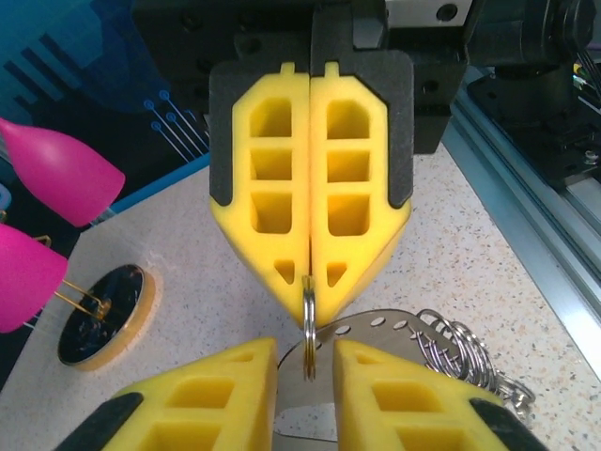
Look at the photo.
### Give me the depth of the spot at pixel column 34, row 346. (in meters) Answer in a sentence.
The spot at pixel column 34, row 346 has a depth from the camera of 0.575 meters.

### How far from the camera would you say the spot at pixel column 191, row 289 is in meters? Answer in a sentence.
Relative to the camera, the spot at pixel column 191, row 289 sits at a depth of 0.475 meters.

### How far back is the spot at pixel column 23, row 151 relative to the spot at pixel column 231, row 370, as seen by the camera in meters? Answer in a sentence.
The offset in depth of the spot at pixel column 23, row 151 relative to the spot at pixel column 231, row 370 is 0.289 meters.

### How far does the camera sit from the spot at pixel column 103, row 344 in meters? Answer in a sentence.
The spot at pixel column 103, row 344 has a depth from the camera of 0.456 meters.

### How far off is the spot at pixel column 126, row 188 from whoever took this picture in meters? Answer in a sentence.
Looking through the camera, the spot at pixel column 126, row 188 is about 0.797 meters away.

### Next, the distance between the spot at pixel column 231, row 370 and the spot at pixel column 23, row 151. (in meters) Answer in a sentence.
A straight line from the spot at pixel column 231, row 370 to the spot at pixel column 23, row 151 would be 0.405 meters long.

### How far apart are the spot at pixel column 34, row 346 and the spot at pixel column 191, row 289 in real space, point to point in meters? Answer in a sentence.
The straight-line distance between the spot at pixel column 34, row 346 and the spot at pixel column 191, row 289 is 0.318 meters.

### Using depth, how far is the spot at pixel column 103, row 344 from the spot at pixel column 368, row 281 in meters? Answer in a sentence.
Measured point to point, the spot at pixel column 103, row 344 and the spot at pixel column 368, row 281 are 0.469 meters apart.

